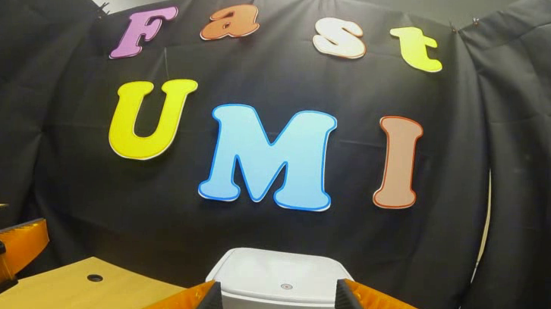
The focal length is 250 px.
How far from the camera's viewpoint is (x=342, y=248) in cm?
60.1

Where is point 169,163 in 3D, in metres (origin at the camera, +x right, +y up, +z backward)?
(-0.303, -0.024, -0.646)

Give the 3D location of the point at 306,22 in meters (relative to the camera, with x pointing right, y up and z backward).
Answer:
(0.109, 0.553, -0.757)

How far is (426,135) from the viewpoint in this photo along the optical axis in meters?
0.638

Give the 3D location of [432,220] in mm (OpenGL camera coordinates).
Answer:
(481, -212, -598)

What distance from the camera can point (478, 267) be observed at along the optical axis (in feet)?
1.533

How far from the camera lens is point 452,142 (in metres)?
0.620

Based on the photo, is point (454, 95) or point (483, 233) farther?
point (454, 95)

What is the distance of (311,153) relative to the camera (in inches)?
24.20

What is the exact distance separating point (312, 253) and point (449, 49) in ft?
3.315

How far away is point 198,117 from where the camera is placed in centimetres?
66.8

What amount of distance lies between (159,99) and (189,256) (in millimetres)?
554

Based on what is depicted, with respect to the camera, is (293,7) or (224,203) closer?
(224,203)

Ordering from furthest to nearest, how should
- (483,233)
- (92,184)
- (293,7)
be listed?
(293,7)
(92,184)
(483,233)

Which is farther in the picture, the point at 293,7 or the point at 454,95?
the point at 293,7

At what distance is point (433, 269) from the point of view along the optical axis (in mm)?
549

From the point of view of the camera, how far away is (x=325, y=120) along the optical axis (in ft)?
2.093

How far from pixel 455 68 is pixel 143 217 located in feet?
4.014

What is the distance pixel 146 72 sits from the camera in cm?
71.7

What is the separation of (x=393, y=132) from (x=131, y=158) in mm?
776

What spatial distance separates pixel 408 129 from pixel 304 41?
46.2cm

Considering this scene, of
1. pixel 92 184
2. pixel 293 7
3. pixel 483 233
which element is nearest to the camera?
pixel 483 233

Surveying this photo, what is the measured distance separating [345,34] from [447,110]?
1.490 feet
